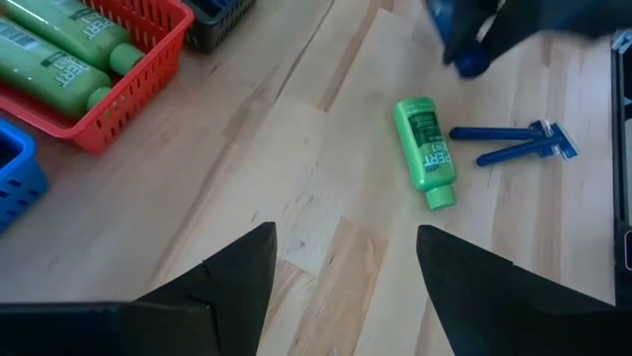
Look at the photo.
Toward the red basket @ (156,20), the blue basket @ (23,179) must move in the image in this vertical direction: up.
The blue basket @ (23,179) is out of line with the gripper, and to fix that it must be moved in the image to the right.
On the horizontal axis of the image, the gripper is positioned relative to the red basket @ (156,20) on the right.
